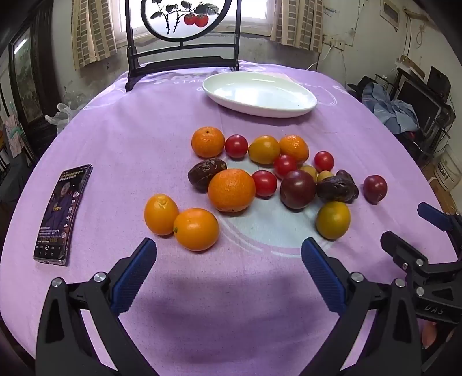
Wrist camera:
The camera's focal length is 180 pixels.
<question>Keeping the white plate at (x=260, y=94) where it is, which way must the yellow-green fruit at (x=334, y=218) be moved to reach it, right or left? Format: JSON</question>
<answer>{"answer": "left"}</answer>
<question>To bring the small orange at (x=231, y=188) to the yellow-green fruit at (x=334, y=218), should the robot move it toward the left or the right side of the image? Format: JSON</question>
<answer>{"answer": "right"}</answer>
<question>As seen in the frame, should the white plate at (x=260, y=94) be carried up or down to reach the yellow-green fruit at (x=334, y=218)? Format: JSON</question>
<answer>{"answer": "down"}</answer>
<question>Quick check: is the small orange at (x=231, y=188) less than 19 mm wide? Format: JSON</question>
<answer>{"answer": false}</answer>
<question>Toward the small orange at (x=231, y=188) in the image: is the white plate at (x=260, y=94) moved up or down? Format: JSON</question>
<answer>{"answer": "down"}</answer>
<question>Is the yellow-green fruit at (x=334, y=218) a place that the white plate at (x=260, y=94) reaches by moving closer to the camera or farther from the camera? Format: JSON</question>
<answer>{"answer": "closer"}</answer>
